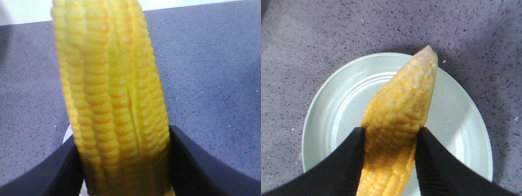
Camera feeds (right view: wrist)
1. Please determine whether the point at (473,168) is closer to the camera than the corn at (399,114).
nope
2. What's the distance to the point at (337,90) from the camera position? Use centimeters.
~23.1 centimeters
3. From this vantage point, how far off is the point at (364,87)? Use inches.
~8.8 inches
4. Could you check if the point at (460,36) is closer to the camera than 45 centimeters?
yep
